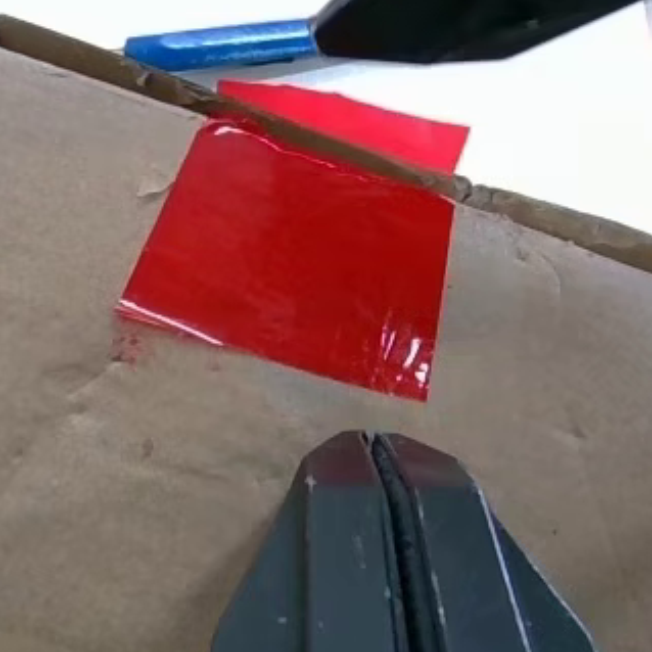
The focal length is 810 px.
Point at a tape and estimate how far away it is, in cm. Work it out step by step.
Location: (295, 258)
Edges: (160, 213), (441, 300)
Size in the image = √((441 - 160)² + (300 - 213)²) = 294 px
True size ≈ 4.5 cm
Distance = focal length · true size / size in the image = 810 · 4.5 / 294 = 12.4 cm
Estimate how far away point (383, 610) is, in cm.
6.5
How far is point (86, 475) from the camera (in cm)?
9.9
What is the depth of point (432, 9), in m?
0.125
